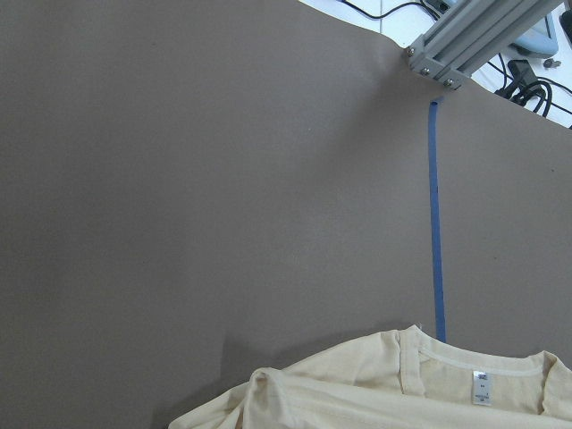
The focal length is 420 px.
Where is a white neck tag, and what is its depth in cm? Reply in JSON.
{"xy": [481, 379], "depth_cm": 34.6}
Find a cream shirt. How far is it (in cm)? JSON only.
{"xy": [391, 379], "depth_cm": 31.2}
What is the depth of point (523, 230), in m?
0.436
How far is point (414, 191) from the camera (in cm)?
38.9
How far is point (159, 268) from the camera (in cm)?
27.3
